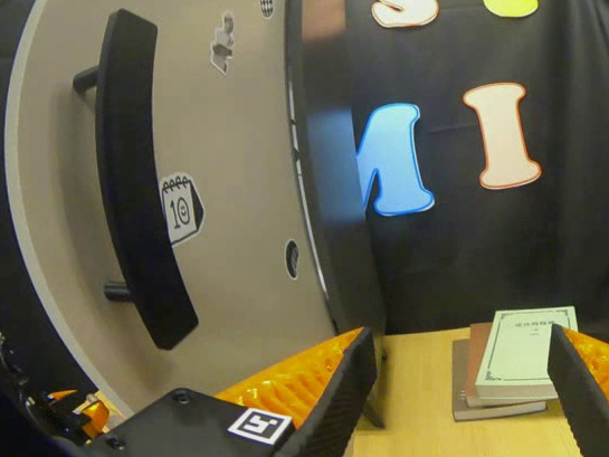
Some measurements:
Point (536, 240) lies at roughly 758 mm from the camera.
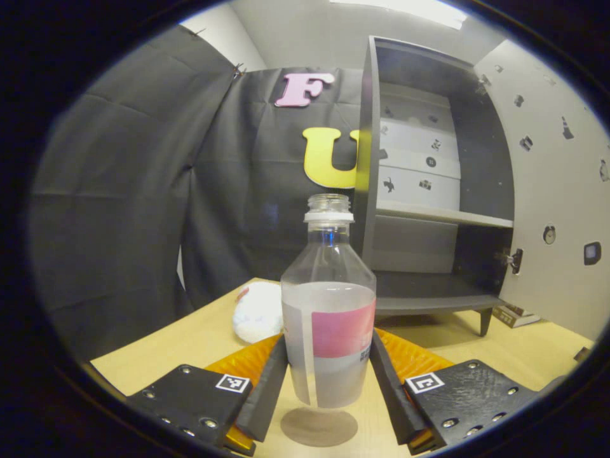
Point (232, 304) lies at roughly 561 mm from the camera.
